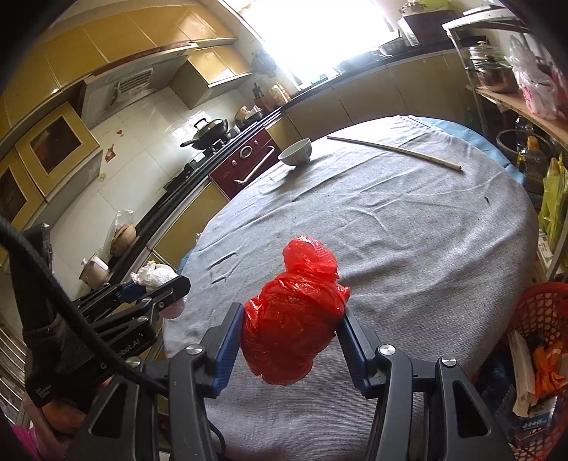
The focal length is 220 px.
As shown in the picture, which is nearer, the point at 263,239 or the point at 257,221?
the point at 263,239

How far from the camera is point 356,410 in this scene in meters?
0.15

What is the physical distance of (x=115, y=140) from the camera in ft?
3.15

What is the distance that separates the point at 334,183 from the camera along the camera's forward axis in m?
0.44

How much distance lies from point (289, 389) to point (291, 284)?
0.16 metres

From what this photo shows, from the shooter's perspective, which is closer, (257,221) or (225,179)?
(257,221)

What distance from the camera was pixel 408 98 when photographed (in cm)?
101.2

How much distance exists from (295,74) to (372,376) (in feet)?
7.89

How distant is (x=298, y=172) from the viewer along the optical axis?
1.996ft

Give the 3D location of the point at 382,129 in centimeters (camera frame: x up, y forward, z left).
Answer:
(34.5, 51.2, -26.9)

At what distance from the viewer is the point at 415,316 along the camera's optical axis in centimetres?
17.4

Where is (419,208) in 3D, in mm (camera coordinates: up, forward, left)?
(57, 258, -181)

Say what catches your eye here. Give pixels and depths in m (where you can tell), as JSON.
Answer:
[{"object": "red basket", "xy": [543, 309]}, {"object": "scrunched red plastic bag", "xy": [294, 319], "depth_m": 0.102}]

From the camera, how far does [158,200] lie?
4.028 ft

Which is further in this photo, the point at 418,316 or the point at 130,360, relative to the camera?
the point at 418,316

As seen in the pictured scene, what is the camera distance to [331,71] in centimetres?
146.7

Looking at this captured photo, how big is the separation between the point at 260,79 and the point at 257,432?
96.51 inches

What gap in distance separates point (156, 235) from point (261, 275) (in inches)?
22.20
